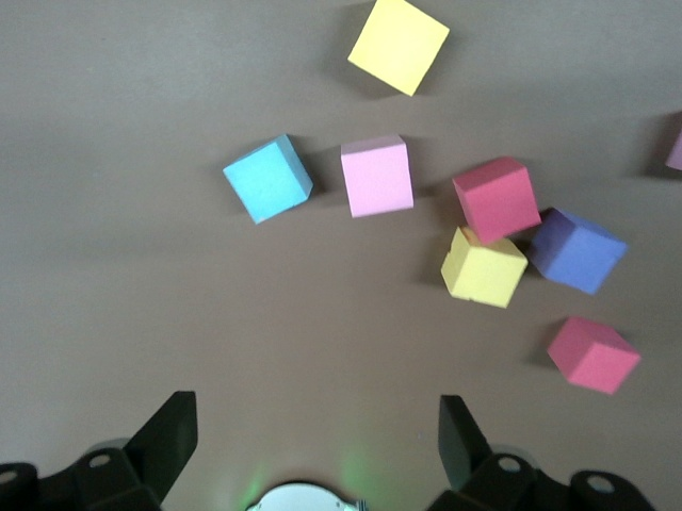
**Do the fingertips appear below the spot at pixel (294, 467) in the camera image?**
No.

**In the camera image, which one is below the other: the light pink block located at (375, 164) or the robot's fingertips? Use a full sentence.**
In the camera image, the robot's fingertips are below the light pink block located at (375, 164).

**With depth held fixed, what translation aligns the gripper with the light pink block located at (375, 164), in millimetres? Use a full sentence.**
In the wrist camera view, aligning the jaws with the light pink block located at (375, 164) takes a move of 38 mm right and 130 mm up.

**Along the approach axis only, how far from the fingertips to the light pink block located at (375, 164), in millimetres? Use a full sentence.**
Counting only the direction the gripper points, the light pink block located at (375, 164) is ahead of the jaw tips by 224 mm.

